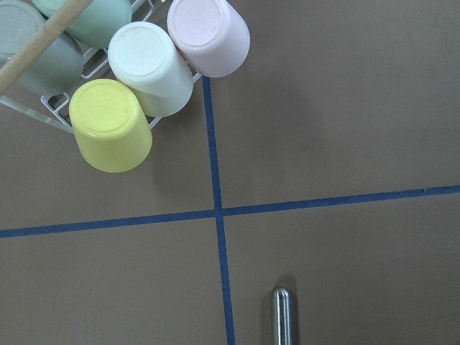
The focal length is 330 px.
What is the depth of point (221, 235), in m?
0.426
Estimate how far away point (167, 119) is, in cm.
43.9
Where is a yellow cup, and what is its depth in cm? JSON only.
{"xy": [112, 132], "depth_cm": 28.3}
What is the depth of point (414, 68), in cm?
44.2
